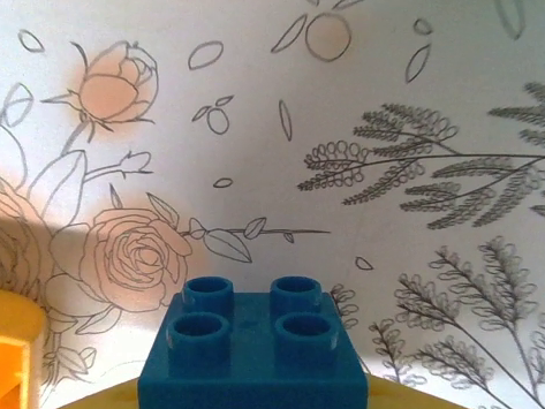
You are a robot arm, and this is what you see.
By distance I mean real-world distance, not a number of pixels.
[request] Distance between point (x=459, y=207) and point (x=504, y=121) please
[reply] 1.9 cm
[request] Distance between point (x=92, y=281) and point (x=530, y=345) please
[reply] 10.2 cm
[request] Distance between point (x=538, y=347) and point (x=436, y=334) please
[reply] 2.2 cm
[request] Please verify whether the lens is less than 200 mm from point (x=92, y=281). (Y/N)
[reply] Y
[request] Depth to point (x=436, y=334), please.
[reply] It's about 10.3 cm away.
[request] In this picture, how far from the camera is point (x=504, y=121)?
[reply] About 9.5 cm from the camera.
